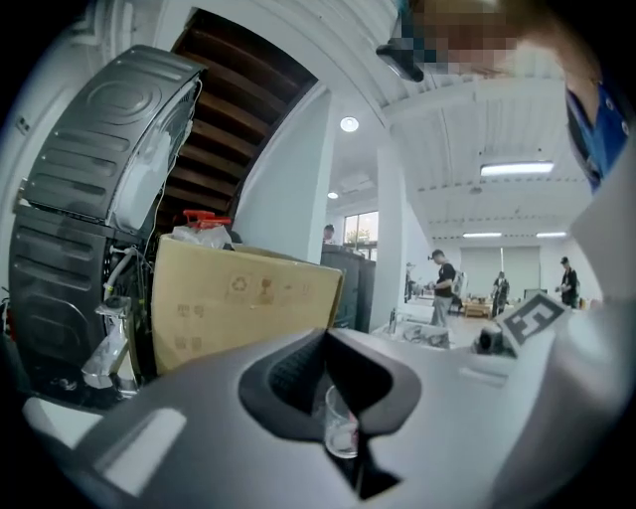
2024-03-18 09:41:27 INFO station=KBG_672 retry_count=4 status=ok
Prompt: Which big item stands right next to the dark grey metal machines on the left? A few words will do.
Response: a cardboard box

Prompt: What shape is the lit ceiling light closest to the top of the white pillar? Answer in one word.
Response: round

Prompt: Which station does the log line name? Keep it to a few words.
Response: KBG_672

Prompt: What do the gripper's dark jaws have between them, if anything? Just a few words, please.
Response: a clear, transparent object

Prompt: How far does the camera sit from the cardboard box seen at [244, 304]?
Response: approximately 0.31 m

